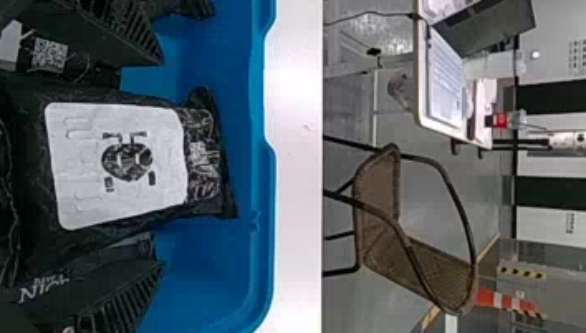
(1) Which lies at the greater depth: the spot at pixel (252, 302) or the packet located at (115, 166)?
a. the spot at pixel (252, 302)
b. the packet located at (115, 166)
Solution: a
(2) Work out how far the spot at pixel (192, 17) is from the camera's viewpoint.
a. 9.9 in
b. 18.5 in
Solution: a
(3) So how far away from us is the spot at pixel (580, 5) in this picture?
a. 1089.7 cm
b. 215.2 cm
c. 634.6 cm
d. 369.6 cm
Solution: c
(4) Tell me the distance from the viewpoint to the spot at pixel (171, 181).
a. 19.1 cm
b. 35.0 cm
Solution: a
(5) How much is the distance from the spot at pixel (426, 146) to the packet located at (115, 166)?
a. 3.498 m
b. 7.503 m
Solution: a
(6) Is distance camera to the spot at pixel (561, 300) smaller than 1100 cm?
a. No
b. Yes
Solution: b
